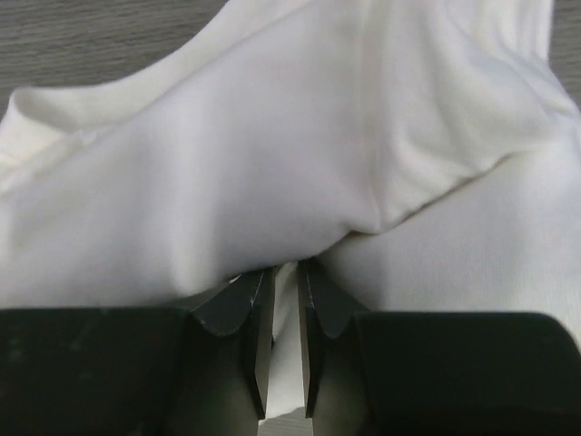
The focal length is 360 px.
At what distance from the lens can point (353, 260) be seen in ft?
0.390

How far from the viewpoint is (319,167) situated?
0.120 m

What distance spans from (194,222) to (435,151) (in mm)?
83

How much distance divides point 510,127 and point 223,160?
0.090 metres

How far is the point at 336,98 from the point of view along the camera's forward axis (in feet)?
0.393

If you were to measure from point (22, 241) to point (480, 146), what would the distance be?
17.7 centimetres

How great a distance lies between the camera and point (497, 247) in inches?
4.13

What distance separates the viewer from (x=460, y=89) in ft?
0.339

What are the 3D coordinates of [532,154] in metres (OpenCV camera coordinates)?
(0.071, -0.019, 0.104)

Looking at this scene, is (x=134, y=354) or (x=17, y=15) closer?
(x=134, y=354)

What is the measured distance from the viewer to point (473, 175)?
0.109 meters

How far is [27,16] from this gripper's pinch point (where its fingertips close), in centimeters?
15.7

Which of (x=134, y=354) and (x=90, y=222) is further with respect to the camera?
(x=90, y=222)

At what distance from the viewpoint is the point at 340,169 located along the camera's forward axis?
0.120m

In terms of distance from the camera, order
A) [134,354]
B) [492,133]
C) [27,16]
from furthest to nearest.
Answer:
[27,16]
[492,133]
[134,354]

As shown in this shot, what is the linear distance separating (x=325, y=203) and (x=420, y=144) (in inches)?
1.38

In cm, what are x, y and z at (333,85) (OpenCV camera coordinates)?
(1.4, -4.4, 11.9)

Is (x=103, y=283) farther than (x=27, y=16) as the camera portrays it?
No

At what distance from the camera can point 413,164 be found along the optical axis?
110mm

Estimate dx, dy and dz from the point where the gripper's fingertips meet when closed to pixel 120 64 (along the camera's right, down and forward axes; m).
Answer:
(-0.072, -0.085, 0.004)

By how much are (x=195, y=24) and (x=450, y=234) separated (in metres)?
0.125

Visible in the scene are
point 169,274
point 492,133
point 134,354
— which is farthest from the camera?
point 169,274

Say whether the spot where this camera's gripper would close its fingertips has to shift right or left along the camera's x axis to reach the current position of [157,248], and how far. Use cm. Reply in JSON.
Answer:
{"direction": "left", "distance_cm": 4.5}

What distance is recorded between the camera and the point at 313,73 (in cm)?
11.9

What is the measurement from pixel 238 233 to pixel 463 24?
99 millimetres

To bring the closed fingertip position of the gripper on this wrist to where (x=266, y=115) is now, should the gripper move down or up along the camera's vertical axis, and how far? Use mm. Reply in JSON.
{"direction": "up", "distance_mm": 53}

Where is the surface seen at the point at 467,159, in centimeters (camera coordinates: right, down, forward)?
(5.3, -1.8, 10.7)
